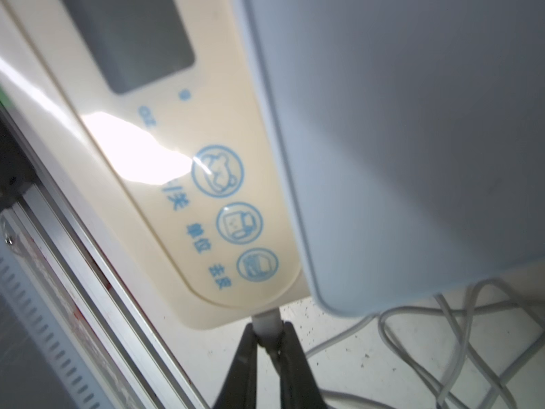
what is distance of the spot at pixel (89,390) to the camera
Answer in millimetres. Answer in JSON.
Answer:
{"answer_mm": 253}
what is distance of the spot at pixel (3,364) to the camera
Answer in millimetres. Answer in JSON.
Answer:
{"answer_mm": 266}
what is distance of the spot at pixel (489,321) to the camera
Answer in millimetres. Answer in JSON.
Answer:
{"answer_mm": 195}
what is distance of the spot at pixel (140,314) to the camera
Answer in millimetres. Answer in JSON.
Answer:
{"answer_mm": 240}
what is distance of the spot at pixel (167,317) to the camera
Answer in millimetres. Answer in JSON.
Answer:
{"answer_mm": 236}
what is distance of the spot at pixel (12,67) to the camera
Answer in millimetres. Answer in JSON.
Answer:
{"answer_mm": 45}
